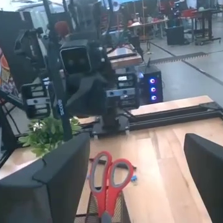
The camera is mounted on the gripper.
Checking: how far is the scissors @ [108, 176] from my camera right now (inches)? Roughly 13.3 in.
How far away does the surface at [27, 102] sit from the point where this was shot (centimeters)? 33.5 cm or so.
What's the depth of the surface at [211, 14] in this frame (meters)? Looks like 4.812 m.
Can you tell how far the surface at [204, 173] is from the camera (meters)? It's 0.086 m away.
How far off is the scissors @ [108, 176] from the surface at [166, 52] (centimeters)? Roughly 525.5 cm.
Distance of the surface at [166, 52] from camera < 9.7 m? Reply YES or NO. YES
